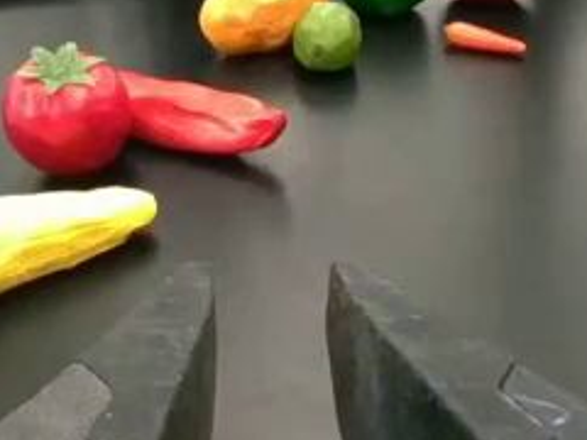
- For the red fruit at 64,96 and the carrot at 473,37, whose distance to the camera is larger?
[A] the carrot [B] the red fruit
- A
- To grasp the red fruit at 64,96, what opening width is needed?
[A] 0.07 m [B] 0.01 m [C] 0.02 m [D] 0.04 m
- A
